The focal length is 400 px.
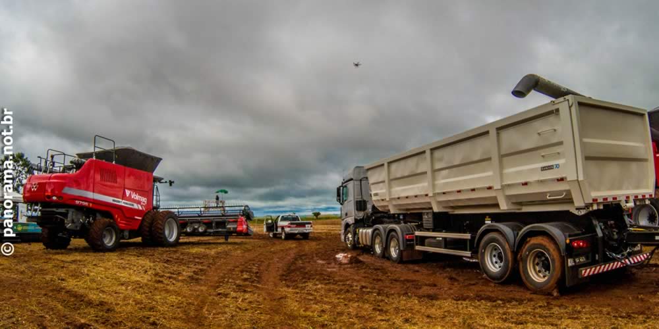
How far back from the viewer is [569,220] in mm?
7523

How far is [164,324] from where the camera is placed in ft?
16.8

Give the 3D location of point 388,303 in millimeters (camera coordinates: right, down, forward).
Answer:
(942, 2226, 6344)

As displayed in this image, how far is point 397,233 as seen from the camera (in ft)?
39.2

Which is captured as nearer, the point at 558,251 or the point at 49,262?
the point at 558,251

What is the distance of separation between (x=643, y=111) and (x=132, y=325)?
9.68 m

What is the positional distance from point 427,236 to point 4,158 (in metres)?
36.4

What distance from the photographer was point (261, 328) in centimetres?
502

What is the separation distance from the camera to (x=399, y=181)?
41.0 feet

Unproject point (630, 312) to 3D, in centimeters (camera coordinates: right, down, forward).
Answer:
(421, 207, 556)

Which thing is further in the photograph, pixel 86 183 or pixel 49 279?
pixel 86 183

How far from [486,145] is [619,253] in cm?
310

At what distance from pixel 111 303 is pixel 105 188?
28.4 ft

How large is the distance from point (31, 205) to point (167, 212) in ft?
14.9

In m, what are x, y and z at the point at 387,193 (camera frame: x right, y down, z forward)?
(1.91, 0.97, 13.12)

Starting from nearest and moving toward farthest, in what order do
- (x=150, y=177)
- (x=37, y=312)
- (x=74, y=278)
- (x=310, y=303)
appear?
1. (x=37, y=312)
2. (x=310, y=303)
3. (x=74, y=278)
4. (x=150, y=177)

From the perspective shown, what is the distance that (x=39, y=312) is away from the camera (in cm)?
521

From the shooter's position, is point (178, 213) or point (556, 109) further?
point (178, 213)

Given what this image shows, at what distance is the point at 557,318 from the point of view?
17.4ft

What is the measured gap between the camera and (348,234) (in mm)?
16484

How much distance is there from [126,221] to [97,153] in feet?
8.55

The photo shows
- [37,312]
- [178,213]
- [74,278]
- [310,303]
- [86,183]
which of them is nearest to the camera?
[37,312]

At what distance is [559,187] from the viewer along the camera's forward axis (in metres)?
7.03
